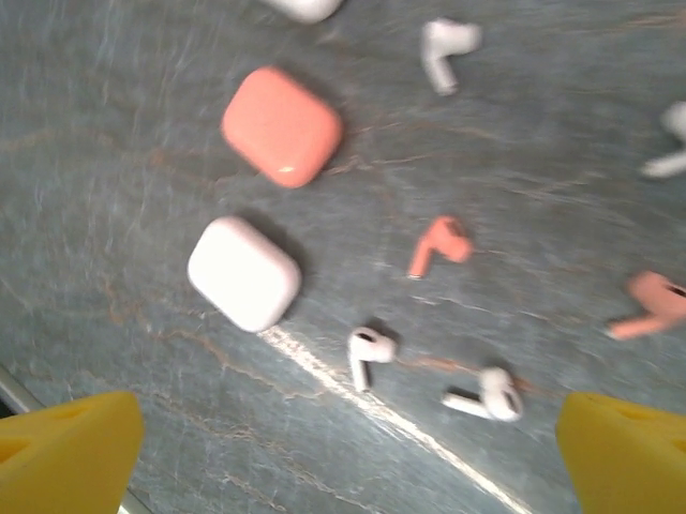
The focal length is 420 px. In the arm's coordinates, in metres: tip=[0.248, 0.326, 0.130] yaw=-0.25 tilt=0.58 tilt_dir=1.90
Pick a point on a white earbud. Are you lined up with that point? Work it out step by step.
White earbud: at (446, 38)
Going straight down, the gripper lands at: (427, 332)
Error right in the picture ≈ 0.011 m
Error up in the picture ≈ 0.133 m
Picture right, in the arm's axes = (cos(yaw), sin(yaw)) = (cos(-0.25), sin(-0.25)) = (0.969, -0.247)
Picture up, in the arm's axes = (-sin(yaw), cos(yaw)) = (0.247, 0.969)
Move = error right × picture right + error up × picture up = 0.011 × (0.969, -0.247) + 0.133 × (0.247, 0.969) = (0.044, 0.126) m
Goal = tip + move = (0.248, 0.326) + (0.044, 0.126) = (0.292, 0.452) m
Length of the move = √(0.044² + 0.126²) = 0.133 m
Lined up (within 0.02 m)? 0.133 ≥ 0.02, so no
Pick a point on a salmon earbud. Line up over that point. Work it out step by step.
Salmon earbud: at (444, 238)
Going straight down, the gripper lands at: (427, 332)
Error right in the picture ≈ 0.009 m
Error up in the picture ≈ 0.044 m
Picture right, in the arm's axes = (cos(yaw), sin(yaw)) = (cos(-0.25), sin(-0.25)) = (0.969, -0.247)
Picture up, in the arm's axes = (-sin(yaw), cos(yaw)) = (0.247, 0.969)
Move = error right × picture right + error up × picture up = 0.009 × (0.969, -0.247) + 0.044 × (0.247, 0.969) = (0.020, 0.040) m
Goal = tip + move = (0.248, 0.326) + (0.020, 0.040) = (0.268, 0.366) m
Length of the move = √(0.020² + 0.040²) = 0.045 m
Lined up already (within 0.02 m)? 0.045 ≥ 0.02, so no
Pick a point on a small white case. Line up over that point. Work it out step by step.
Small white case: at (239, 270)
Going straight down, the gripper lands at: (427, 332)
Error right in the picture ≈ -0.091 m
Error up in the picture ≈ 0.029 m
Picture right, in the arm's axes = (cos(yaw), sin(yaw)) = (cos(-0.25), sin(-0.25)) = (0.969, -0.247)
Picture up, in the arm's axes = (-sin(yaw), cos(yaw)) = (0.247, 0.969)
Move = error right × picture right + error up × picture up = -0.091 × (0.969, -0.247) + 0.029 × (0.247, 0.969) = (-0.081, 0.051) m
Goal = tip + move = (0.248, 0.326) + (-0.081, 0.051) = (0.167, 0.377) m
Length of the move = √((-0.081)² + 0.051²) = 0.096 m
Lined up already (within 0.02 m)? 0.096 ≥ 0.02, so no
